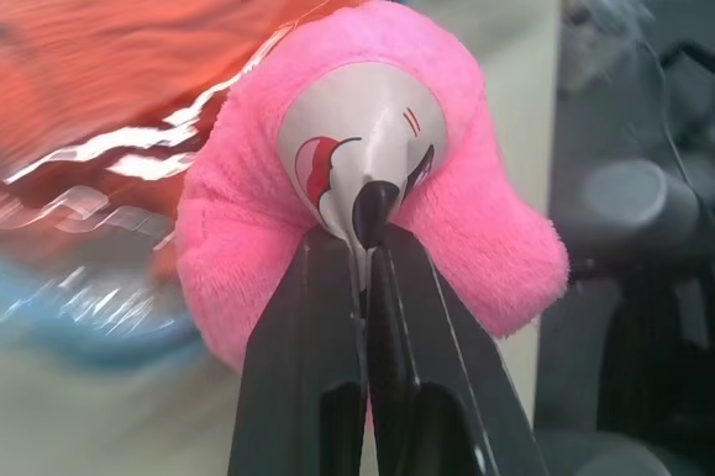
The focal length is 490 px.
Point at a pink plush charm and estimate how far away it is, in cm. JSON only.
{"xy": [359, 126], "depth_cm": 8.3}
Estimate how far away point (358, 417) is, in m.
0.060
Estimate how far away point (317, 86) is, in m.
0.092
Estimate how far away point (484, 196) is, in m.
0.101
